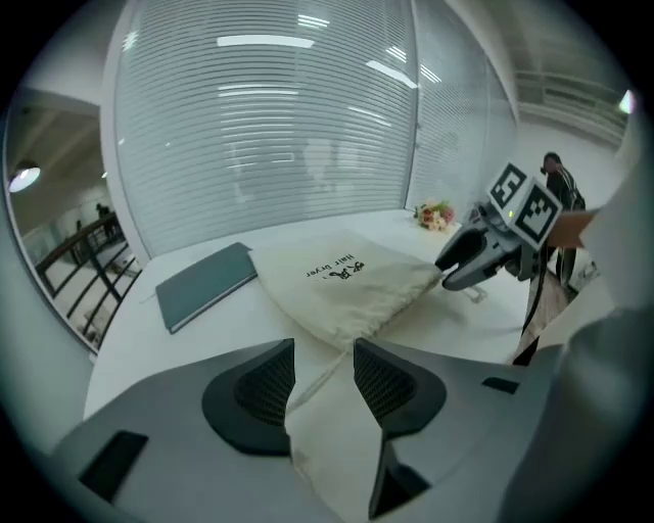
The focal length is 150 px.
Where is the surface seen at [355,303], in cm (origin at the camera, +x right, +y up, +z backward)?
(4.0, -5.5, -20.2)

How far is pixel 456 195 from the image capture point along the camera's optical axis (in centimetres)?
87.7

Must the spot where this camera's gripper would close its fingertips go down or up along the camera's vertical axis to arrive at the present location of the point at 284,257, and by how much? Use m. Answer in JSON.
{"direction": "up", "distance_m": 0.065}

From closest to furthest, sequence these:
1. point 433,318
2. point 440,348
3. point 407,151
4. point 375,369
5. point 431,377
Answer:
1. point 431,377
2. point 375,369
3. point 440,348
4. point 433,318
5. point 407,151

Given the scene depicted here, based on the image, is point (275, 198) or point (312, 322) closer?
point (312, 322)

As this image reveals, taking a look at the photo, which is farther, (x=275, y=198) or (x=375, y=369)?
(x=275, y=198)

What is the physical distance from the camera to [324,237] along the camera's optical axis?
390mm

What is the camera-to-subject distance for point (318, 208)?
54.0 centimetres

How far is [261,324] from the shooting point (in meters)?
0.187

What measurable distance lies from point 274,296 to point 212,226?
1.213 ft

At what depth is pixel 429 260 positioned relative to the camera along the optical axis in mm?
316

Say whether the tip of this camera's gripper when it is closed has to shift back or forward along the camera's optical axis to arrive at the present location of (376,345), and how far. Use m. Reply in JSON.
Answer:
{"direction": "back", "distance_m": 0.027}

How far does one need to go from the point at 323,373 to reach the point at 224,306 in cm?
17.4

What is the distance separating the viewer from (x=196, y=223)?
0.379m

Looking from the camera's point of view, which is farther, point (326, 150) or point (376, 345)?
point (326, 150)

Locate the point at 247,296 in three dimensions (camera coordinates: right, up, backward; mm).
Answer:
(-124, -53, -226)

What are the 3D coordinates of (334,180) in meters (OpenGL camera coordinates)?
(0.032, 0.298, -0.509)

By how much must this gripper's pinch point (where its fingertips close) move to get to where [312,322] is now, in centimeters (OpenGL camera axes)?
(-2.5, -1.9, -7.2)

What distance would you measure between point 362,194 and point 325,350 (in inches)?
23.24

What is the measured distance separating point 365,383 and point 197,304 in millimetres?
250

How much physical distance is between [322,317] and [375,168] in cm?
61.4

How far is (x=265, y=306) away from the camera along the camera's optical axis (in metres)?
0.211

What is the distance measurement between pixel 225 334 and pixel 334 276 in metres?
0.185

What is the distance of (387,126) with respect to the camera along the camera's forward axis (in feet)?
1.509

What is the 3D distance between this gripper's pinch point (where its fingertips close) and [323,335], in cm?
6.4

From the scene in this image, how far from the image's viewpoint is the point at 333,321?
178 millimetres

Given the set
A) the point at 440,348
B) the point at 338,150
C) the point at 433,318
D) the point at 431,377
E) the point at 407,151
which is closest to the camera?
the point at 431,377
